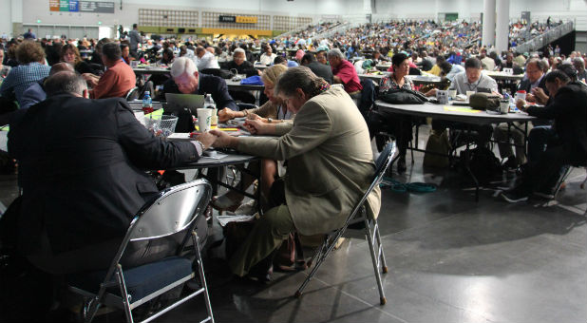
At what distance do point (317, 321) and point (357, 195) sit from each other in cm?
64

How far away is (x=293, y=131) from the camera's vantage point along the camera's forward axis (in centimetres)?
254

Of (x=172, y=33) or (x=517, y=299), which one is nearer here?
(x=517, y=299)

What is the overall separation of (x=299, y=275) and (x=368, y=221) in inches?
22.2

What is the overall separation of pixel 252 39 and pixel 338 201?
28863 mm

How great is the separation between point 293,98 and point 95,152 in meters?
1.12

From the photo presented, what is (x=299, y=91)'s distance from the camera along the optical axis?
2.66m

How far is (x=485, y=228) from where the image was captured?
3752 millimetres

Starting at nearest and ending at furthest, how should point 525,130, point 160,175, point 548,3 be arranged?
point 160,175
point 525,130
point 548,3

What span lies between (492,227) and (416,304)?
1459 millimetres

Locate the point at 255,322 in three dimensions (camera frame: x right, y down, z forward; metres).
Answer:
(-0.18, 0.75, 2.41)

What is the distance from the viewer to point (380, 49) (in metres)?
16.3

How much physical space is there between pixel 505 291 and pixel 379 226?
1.13 meters

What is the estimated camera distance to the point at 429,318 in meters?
2.46

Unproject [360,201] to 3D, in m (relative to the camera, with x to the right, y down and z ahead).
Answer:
(0.32, 0.19, 2.49)

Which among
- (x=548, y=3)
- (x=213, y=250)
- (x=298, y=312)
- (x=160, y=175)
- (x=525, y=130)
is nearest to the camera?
(x=298, y=312)

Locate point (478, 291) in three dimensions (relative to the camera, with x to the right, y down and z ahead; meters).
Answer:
(0.99, 0.69, 2.77)

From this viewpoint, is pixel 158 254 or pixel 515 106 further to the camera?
pixel 515 106

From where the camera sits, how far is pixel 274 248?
2564 millimetres

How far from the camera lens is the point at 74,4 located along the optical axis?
93.4 ft

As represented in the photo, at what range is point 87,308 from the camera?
207 cm

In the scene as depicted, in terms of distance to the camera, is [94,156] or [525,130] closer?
[94,156]

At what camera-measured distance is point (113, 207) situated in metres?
1.90
